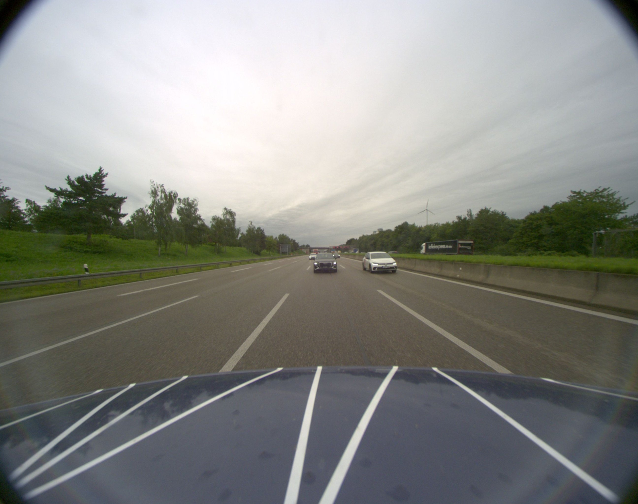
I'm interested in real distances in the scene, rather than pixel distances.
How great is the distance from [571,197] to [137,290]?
58.0m

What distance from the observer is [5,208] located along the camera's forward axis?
35.7 m

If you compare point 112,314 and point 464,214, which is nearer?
point 112,314

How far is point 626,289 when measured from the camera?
4.88 metres

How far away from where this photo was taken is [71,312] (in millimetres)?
7325

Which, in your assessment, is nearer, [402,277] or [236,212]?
[402,277]

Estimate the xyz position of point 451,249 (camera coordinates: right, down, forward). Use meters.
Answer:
(22.76, -0.82, 38.98)

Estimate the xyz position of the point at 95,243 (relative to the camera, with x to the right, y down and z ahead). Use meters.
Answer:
(-26.74, -1.34, 26.69)

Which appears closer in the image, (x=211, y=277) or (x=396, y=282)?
(x=396, y=282)

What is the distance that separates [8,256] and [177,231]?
18.2 m

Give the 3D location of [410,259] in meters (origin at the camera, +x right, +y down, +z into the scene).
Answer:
(6.99, 0.42, 17.41)

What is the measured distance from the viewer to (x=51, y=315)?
6886mm

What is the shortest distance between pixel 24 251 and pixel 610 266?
1479 inches

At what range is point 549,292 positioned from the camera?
256 inches

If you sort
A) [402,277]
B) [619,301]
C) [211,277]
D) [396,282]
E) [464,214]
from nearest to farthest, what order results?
[619,301], [396,282], [402,277], [211,277], [464,214]

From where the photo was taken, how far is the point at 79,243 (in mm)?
27076

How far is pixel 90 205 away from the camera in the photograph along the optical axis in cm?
2519

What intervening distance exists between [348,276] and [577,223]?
42842 mm

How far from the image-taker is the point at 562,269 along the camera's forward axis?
6423 mm

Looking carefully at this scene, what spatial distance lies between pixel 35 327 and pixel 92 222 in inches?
1197

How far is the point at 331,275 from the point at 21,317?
512 inches

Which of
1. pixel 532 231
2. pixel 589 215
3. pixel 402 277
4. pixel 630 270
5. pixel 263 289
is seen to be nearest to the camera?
pixel 630 270

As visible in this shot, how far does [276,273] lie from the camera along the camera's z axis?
1848 centimetres
